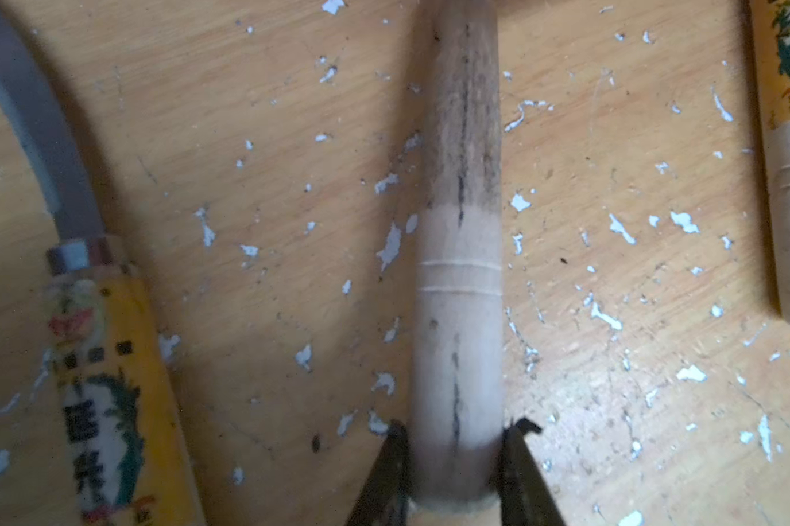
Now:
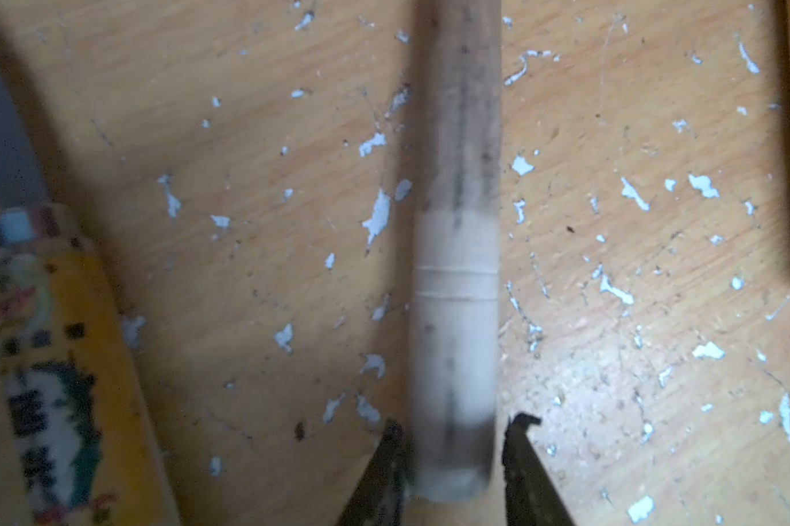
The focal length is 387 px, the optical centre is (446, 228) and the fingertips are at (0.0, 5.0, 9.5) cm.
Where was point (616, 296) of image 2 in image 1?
[606, 322]
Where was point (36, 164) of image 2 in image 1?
[93, 199]
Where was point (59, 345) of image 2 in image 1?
[111, 360]
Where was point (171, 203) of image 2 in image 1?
[207, 234]
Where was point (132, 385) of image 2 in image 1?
[168, 398]
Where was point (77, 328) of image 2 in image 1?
[126, 346]
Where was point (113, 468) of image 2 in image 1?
[153, 473]
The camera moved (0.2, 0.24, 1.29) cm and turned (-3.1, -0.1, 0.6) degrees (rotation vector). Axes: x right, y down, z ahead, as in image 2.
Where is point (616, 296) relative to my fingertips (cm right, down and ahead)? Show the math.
Match in image 1: (606, 322)
Lens distortion: small
Without the rotation = (606, 322) rotated by (3.1, 0.1, -0.6) degrees = (606, 298)
Shift in x = 606 - 616 = -10 px
Pixels from centre = 606 - 446 = 160 px
Depth = (focal length * move right - pixels from centre * move ahead) / shift = (387 * 0.2 - 160 * 1.29) / (-10) = (77.4 - 206.4) / (-10) = -129 / (-10) = 12.9 cm
Right of the camera ~ 5.7 cm
Down from the camera ~ 2.1 cm
Offset = (right, down, depth) - fingertips = (5.7, 2.1, 12.9) - (0.0, 5.0, 9.5) = (5.7, -2.9, 3.4) cm
If I closed now, would that point be between the fingertips? no
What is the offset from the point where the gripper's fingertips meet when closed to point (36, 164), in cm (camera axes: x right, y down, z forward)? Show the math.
Match in image 1: (93, 199)
Lens distortion: small
Without the rotation = (93, 199) rotated by (3.1, 0.1, -0.6) degrees = (92, 182)
Shift in x = 92 - 36 = 56 px
Pixels from centre = 92 - 446 = -354 px
Depth = (focal length * move right - pixels from centre * move ahead) / shift = (387 * 0.2 - (-354) * 1.29) / 56 = (77.4 - (-456.66)) / 56 = 534.06 / 56 = 9.5 cm
Right of the camera = (x - centre x) * depth / focal length = (36 - 446) * 9.5 / 387 = -10.1 cm
Down from the camera = (y - centre y) * depth / focal length = (164 - 228) * 9.5 / 387 = -1.6 cm
Offset = (right, down, depth) - fingertips = (-10.1, -1.6, 9.5) - (0.0, 5.0, 9.5) = (-10.1, -6.6, 0.0) cm
If I closed now, would that point be between the fingertips? no
